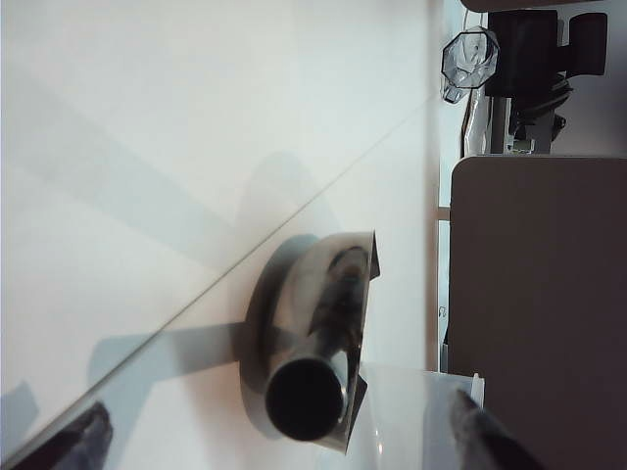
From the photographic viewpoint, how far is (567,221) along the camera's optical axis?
26.10 inches

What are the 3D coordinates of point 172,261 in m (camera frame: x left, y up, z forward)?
(0.058, -0.010, 0.174)

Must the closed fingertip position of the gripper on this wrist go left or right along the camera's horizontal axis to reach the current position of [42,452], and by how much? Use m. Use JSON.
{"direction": "left", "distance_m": 0.041}

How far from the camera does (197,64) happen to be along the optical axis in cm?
17.8

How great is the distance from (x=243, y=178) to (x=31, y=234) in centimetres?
10.5

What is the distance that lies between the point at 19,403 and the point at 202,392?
0.085 m

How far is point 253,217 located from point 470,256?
1.959 feet

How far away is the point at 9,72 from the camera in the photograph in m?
0.113

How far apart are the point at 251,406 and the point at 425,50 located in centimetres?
48.4

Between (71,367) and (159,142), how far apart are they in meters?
0.081

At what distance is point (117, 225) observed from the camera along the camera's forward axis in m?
0.148

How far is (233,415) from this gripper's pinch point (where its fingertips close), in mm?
144

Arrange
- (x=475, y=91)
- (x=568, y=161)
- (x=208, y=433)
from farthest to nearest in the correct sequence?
(x=475, y=91) → (x=568, y=161) → (x=208, y=433)

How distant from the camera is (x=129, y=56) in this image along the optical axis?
0.147 m

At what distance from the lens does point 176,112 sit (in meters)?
0.169

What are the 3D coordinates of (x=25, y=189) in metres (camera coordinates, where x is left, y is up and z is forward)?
(0.079, 0.013, 0.119)

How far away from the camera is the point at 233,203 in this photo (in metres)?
0.208

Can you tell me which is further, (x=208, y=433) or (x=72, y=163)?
(x=208, y=433)

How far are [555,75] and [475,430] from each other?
2.430 metres

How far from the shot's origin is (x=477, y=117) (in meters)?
1.006

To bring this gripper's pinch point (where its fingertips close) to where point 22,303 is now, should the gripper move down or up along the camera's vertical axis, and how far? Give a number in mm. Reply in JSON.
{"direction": "up", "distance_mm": 20}

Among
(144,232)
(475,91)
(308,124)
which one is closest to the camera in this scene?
(144,232)

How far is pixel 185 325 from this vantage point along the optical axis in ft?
0.605

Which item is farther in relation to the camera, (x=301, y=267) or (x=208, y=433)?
(x=301, y=267)

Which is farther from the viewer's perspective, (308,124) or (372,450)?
(372,450)

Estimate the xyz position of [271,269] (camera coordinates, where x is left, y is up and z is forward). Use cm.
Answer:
(2.8, -1.9, 24.8)

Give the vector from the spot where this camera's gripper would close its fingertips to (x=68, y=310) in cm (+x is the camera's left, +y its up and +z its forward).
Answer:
(6.7, 1.6, 3.9)
